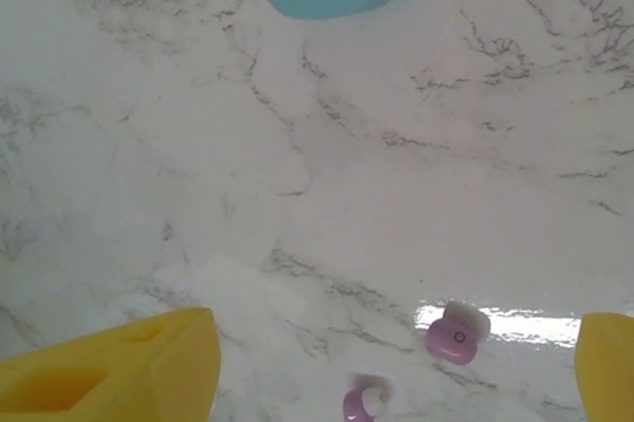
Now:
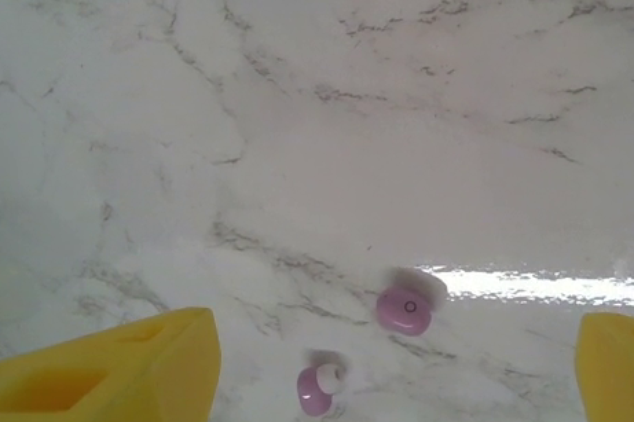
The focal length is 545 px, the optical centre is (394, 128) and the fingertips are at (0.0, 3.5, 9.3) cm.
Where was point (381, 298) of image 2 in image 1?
[430, 328]
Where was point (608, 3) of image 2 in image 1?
out of view
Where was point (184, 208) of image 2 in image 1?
[245, 233]
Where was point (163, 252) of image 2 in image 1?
[219, 274]
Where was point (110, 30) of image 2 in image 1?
[191, 68]
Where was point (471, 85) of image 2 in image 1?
[527, 141]
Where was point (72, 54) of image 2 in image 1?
[151, 86]
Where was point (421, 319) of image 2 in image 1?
[467, 349]
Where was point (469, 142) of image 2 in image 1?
[523, 191]
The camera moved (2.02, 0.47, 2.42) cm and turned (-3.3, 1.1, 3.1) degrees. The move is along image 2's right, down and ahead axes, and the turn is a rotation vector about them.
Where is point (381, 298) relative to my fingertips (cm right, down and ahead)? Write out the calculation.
Match in image 1: (430, 328)
Lens distortion: small
With the camera's turn undone = (430, 328) rotated by (3.3, -1.1, -3.1) degrees = (429, 291)
Disparity in x = 429 − 381 = 48 px
Pixels from centre = 429 − 394 = 35 px
Depth = (focal length × move right − pixels from centre × move ahead) ÷ disparity = (545 × 2.02 − 35 × 2.42) ÷ 48 = (1100.9 − 84.7) ÷ 48 = 1016.2 ÷ 48 = 21.2 cm
Right of the camera = (x − centre x) × depth ÷ focal length = (381 − 394) × 21.2 ÷ 545 = -0.5 cm
Down from the camera = (y − centre y) × depth ÷ focal length = (298 − 128) × 21.2 ÷ 545 = 6.6 cm
Offset = (right, down, depth) − fingertips = (-0.5, 6.6, 21.2) − (0.0, 3.5, 9.3) = (-0.5, 3.1, 11.9) cm
Between the fingers? no
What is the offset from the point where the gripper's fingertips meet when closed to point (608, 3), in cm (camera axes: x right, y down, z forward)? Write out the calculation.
Match in image 1: out of view, so can't triangulate
Depth by eye ≈ 15.0 cm
Right of the camera = (x − centre x) × depth ÷ focal length = (608 − 394) × 15.0 ÷ 545 = 5.9 cm
Down from the camera = (y − centre y) × depth ÷ focal length = (3 − 128) × 15.0 ÷ 545 = -3.4 cm
Offset = (right, down, depth) − fingertips = (5.9, -3.4, 15.0) − (0.0, 3.5, 9.3) = (5.9, -6.9, 5.7) cm
Between the fingers? no
